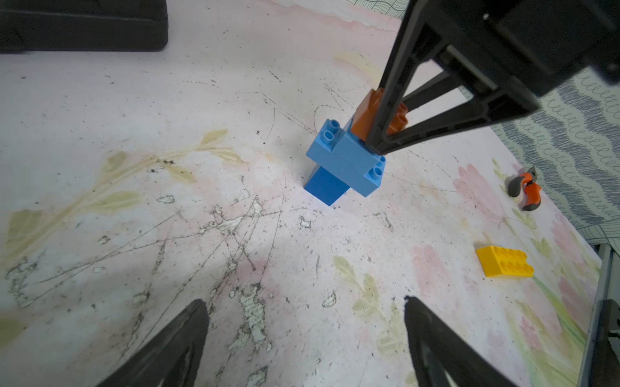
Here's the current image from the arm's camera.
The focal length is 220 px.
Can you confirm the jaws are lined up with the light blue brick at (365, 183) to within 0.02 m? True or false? False
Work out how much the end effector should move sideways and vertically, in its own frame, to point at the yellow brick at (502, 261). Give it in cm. Right: 23.5 cm and down: 10.2 cm
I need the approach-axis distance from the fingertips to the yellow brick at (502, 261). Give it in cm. 13.2 cm
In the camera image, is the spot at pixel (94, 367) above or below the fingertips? Below
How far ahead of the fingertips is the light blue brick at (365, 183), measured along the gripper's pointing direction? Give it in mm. 96 mm
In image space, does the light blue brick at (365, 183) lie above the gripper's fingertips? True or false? True
